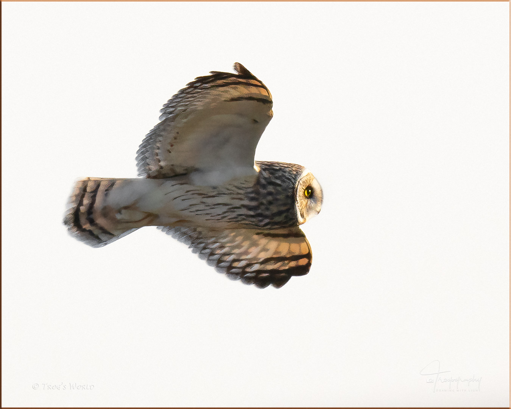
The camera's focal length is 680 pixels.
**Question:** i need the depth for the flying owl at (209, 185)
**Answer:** Roughly 1.006m.

